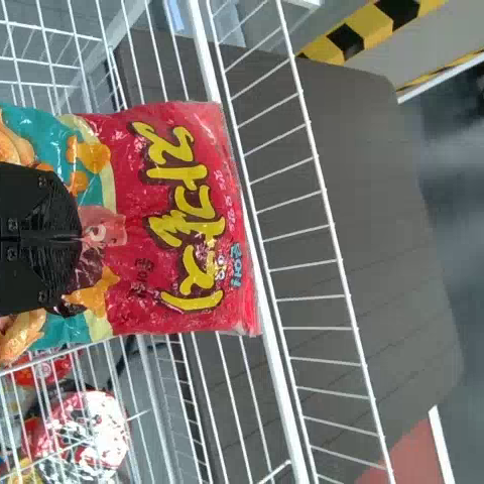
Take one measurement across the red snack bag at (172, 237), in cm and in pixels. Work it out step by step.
True size ~ 15.0 cm
Edges: (156, 104), (184, 331)
Size in the image = sqrt((184 - 156)**2 + (331 - 104)**2) = 229 px
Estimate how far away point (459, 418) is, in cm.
250.8
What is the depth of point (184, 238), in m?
0.226
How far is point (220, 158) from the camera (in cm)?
26.8
